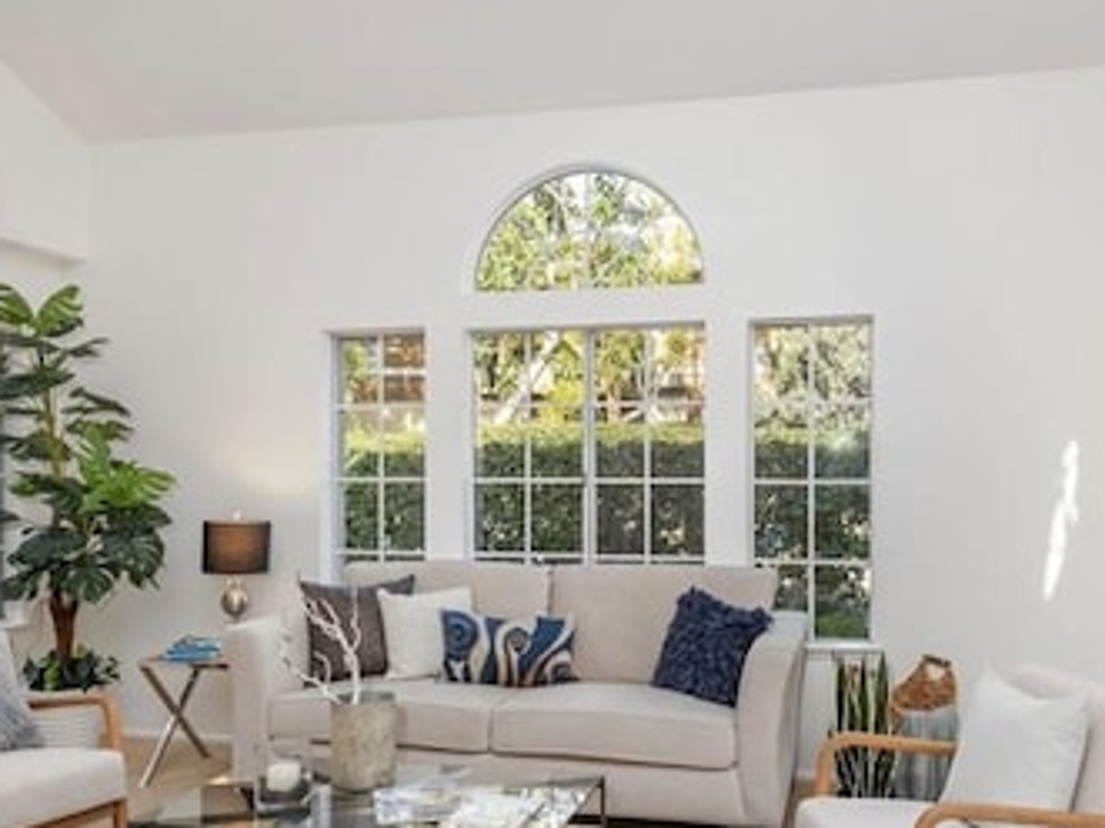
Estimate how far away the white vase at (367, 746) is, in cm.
295.3
